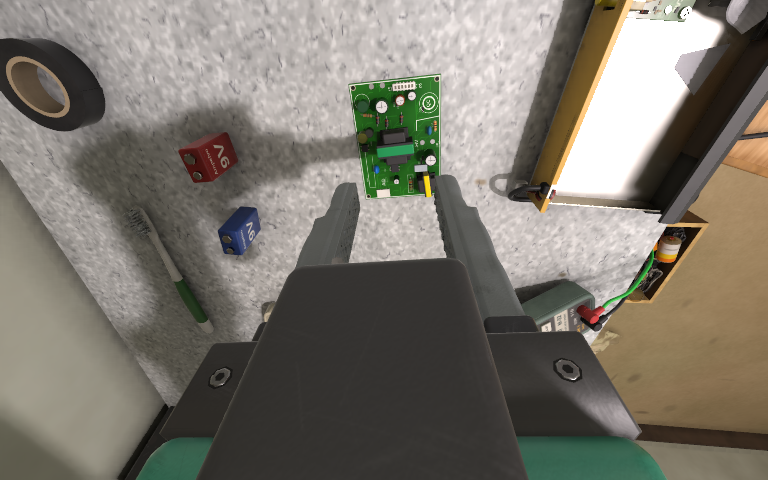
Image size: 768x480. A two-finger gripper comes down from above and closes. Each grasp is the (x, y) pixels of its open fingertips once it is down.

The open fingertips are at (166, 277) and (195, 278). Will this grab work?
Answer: Yes

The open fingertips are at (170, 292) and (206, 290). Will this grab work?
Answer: Yes

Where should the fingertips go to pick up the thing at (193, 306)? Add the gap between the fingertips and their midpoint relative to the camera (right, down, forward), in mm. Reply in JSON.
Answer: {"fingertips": [[166, 276], [192, 276]], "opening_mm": 32, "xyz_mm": [-238, 42, 347]}

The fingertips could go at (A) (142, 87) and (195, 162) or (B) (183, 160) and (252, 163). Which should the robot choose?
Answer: B

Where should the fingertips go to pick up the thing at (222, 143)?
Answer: [[179, 145], [249, 159]]

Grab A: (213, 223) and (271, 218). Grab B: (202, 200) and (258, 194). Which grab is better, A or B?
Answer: A

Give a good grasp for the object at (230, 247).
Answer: [[222, 220], [264, 232]]

